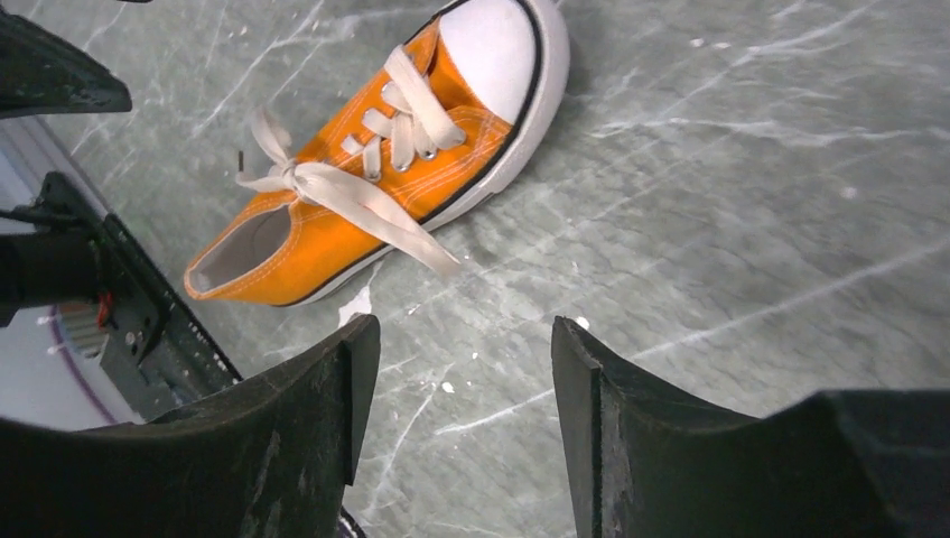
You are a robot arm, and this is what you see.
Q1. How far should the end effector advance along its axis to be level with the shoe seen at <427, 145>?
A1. 11.6 centimetres.

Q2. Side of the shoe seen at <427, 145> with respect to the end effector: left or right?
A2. Left.

